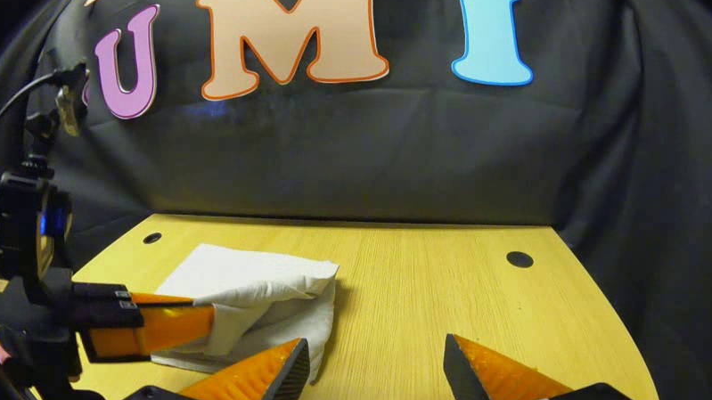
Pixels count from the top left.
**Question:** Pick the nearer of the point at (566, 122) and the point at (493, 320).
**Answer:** the point at (493, 320)

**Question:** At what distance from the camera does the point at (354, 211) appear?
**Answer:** 62 cm

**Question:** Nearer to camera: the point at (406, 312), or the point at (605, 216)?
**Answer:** the point at (406, 312)

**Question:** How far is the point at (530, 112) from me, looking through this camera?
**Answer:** 47 cm

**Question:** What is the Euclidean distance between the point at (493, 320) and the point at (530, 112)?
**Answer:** 44 cm

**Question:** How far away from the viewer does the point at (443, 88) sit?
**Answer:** 48 cm

